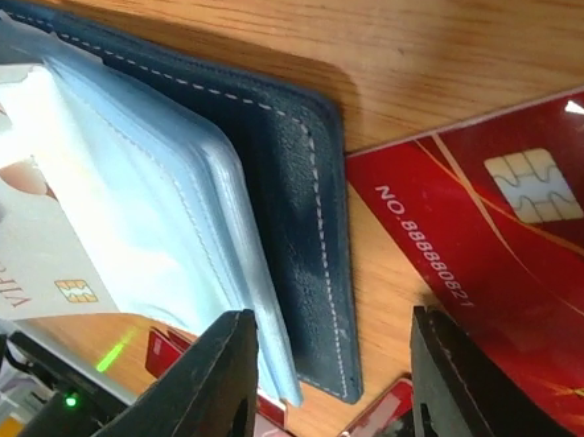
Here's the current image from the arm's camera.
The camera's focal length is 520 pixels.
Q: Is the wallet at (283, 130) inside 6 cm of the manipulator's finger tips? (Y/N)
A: Y.
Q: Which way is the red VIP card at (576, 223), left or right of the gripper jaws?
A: right
